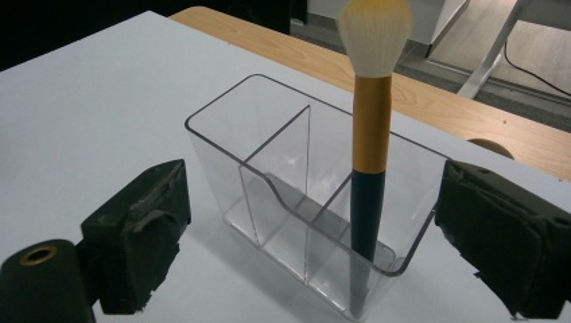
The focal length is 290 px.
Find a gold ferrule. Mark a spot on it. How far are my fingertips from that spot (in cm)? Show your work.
Where the fingertips would meet: pixel (308, 178), depth ≈ 11.2 cm
Gold ferrule: pixel (372, 98), depth ≈ 12.6 cm
Forward = object depth − fingertip depth = 12.6 − 11.2 = 1.4 cm
Right of the fingertips ≈ 2.9 cm
Down from the fingertips ≈ -3.3 cm
Total distance = √(forward² + right² + down²) = √(1.4² + 2.9² + (-3.3)²) = 4.6 cm
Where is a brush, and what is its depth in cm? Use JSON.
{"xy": [375, 20], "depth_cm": 11.1}
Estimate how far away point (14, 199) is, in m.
0.252
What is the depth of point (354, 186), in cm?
14.9
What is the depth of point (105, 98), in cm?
34.2
